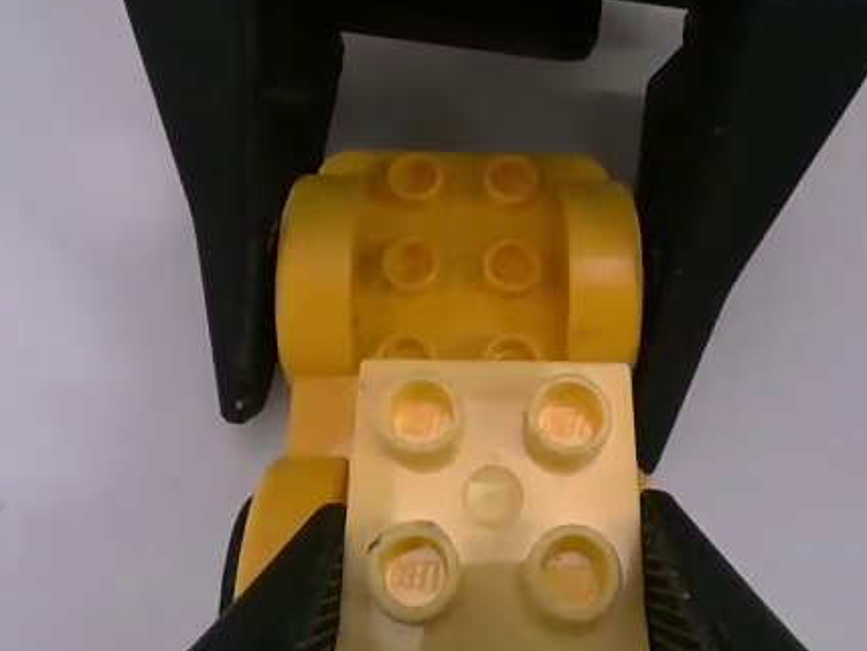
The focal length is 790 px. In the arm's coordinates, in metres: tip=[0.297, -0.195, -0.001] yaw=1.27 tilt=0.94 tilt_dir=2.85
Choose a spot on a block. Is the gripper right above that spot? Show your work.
Block: pixel (493, 585)
Spot straight below the gripper: (493, 544)
Gap right in the picture ≈ 0.001 m
Gap up in the picture ≈ -0.005 m
Picture right, in the arm's axes = (cos(yaw), sin(yaw)) = (cos(1.27), sin(1.27)) = (0.296, 0.955)
Picture up, in the arm's axes = (-sin(yaw), cos(yaw)) = (-0.955, 0.296)
Move = gap right * picture right + gap up * picture up = 0.001 * (0.296, 0.955) + (-0.005) * (-0.955, 0.296) = (0.005, -0.001) m
Target = tip + move = (0.297, -0.195) + (0.005, -0.001) = (0.302, -0.196) m
Length of the move = sqrt(0.005^2 + (-0.001)^2) = 0.005 m
Lined up (within 0.02 m)? 0.005 < 0.02, so yes
